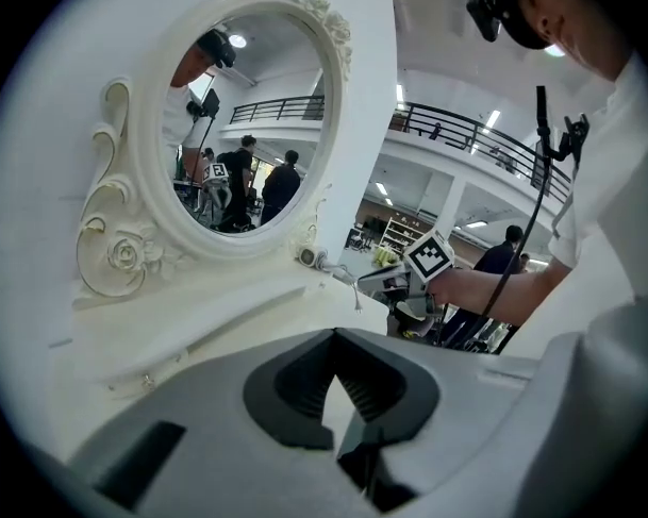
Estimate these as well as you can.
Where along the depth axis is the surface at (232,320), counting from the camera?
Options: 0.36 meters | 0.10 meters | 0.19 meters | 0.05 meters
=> 0.36 meters
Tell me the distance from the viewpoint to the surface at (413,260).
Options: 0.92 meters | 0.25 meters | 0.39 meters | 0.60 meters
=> 0.25 meters
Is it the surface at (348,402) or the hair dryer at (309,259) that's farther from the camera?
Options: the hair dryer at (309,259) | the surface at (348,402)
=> the hair dryer at (309,259)
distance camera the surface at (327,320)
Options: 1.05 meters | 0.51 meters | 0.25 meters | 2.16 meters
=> 0.51 meters
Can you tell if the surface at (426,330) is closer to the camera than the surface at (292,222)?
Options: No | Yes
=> No
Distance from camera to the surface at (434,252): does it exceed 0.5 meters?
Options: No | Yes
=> No
